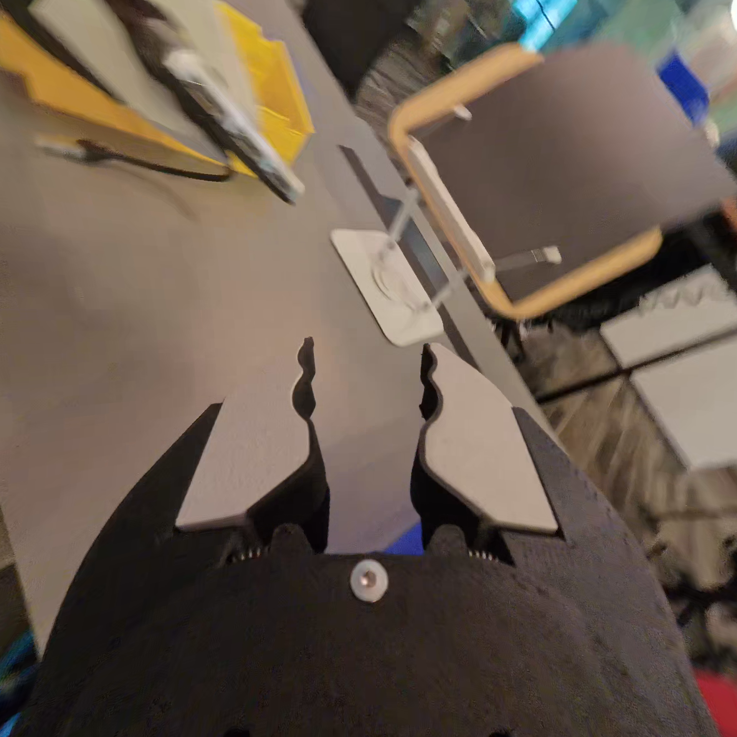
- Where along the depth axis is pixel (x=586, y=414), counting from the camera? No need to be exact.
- 266cm.
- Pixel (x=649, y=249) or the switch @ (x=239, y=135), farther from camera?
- Pixel (x=649, y=249).
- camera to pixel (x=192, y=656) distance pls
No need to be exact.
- 4cm.
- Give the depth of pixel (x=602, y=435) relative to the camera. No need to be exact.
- 268cm.
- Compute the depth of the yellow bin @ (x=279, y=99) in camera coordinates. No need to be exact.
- 48cm.
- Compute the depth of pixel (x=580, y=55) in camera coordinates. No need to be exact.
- 44cm.
